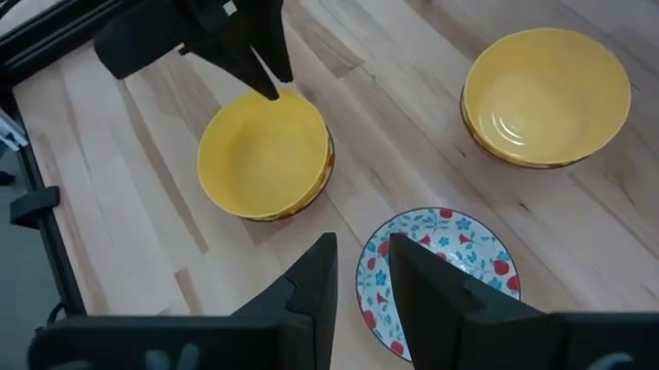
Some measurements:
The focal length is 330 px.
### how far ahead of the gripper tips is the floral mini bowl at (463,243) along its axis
Estimated 6.0 inches.

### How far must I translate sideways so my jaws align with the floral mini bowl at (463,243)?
Around 4.0 inches right.

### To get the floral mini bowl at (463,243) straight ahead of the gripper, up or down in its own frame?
The gripper should go down.

